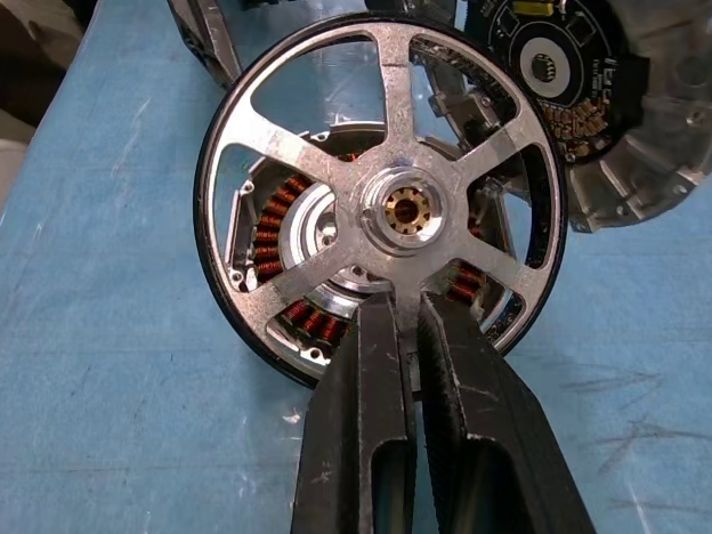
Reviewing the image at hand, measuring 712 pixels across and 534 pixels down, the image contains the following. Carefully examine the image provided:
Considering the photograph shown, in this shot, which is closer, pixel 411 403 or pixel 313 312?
pixel 411 403

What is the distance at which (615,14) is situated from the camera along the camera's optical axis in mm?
93

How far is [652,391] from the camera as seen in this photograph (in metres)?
0.16

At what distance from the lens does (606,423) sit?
0.491 ft

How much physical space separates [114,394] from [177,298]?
0.04m

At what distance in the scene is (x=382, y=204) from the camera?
9.2 centimetres

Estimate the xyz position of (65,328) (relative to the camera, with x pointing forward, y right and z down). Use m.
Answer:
(0.153, -0.099, 0.021)

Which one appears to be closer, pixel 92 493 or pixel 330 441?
pixel 330 441

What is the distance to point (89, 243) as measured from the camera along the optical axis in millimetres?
170

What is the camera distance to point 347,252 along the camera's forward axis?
0.09m

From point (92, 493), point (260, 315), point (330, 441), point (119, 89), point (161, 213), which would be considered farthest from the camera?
point (119, 89)

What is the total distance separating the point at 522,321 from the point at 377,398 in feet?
0.16

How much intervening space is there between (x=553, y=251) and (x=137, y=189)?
0.16 metres

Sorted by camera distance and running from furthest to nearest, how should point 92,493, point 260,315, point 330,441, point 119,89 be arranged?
point 119,89 > point 92,493 > point 260,315 > point 330,441

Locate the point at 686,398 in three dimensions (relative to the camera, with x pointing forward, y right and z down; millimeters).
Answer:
(156, 114, 46)

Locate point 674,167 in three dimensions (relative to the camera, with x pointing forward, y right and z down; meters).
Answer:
(0.099, 0.070, -0.022)

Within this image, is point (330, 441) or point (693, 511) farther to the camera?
point (693, 511)

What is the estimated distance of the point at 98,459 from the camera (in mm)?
135

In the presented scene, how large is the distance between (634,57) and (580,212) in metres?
0.04

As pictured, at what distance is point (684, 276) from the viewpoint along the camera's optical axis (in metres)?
0.18

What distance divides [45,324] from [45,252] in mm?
30

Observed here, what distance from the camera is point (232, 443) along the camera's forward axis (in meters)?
0.14

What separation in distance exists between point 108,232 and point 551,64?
0.527 ft
